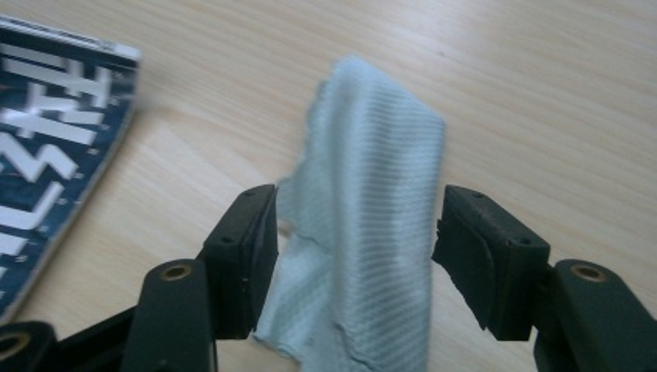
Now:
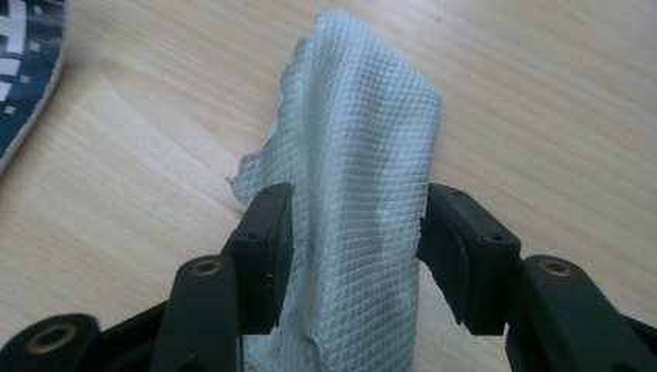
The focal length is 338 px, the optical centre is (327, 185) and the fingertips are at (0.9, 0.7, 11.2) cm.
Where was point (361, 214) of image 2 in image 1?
[378, 223]
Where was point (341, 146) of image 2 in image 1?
[358, 167]
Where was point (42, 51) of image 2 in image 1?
[118, 105]
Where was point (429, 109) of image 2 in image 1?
[435, 132]
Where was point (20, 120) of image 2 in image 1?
[100, 158]
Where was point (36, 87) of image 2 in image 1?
[112, 133]
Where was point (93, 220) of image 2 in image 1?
[159, 237]
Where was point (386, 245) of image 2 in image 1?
[401, 250]
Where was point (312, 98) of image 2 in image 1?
[333, 129]
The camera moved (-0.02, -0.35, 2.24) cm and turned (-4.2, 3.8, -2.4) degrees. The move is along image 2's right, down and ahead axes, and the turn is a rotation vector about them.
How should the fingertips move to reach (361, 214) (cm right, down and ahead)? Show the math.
Match in image 1: (378, 223)
Lens distortion: small
Without the rotation = (378, 223) rotated by (4.2, -3.8, 2.4) degrees = (354, 199)
Shift in y = 199 − 214 = -15 px
Pixels from centre = 199 − 185 = 14 px
Depth = (focal length × move down − pixels from centre × move ahead) ÷ shift = (338 × (-0.35) − 14 × 2.24) ÷ (-15) = (-118.3 − 31.36) ÷ (-15) = -149.66 ÷ (-15) = 10.0 cm
Right of the camera = (x − centre x) × depth ÷ focal length = (361 − 327) × 10.0 ÷ 338 = 1.0 cm
Down from the camera = (y − centre y) × depth ÷ focal length = (214 − 185) × 10.0 ÷ 338 = 0.9 cm
Offset = (right, down, depth) − fingertips = (1.0, 0.9, 10.0) − (0.9, 0.7, 11.2) = (0.1, 0.2, -1.2) cm
Would closing now pinch that exact spot? yes
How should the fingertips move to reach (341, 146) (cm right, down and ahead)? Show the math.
Match in image 1: (358, 167)
Lens distortion: small
Without the rotation = (358, 167) rotated by (4.2, -3.8, 2.4) degrees = (337, 143)
Shift in x = 337 − 341 = -4 px, too small to triangulate
Estimated depth ≈ 10.1 cm
Right of the camera = (x − centre x) × depth ÷ focal length = (341 − 327) × 10.1 ÷ 338 = 0.4 cm
Down from the camera = (y − centre y) × depth ÷ focal length = (146 − 185) × 10.1 ÷ 338 = -1.2 cm
Offset = (right, down, depth) − fingertips = (0.4, -1.2, 10.1) − (0.9, 0.7, 11.2) = (-0.5, -1.9, -1.1) cm
Would closing now pinch that exact spot? no
